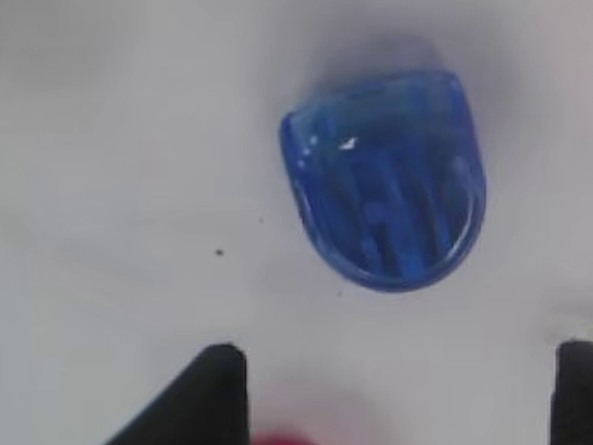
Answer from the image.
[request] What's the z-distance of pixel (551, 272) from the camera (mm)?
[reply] ~179 millimeters
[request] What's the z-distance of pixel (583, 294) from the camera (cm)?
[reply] ~18.1 centimeters
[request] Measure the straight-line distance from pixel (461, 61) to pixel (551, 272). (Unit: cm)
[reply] ~5.2 centimeters
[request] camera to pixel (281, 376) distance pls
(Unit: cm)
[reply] ~19.1 centimeters
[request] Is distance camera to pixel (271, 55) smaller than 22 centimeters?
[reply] yes
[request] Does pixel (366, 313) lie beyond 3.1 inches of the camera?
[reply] yes
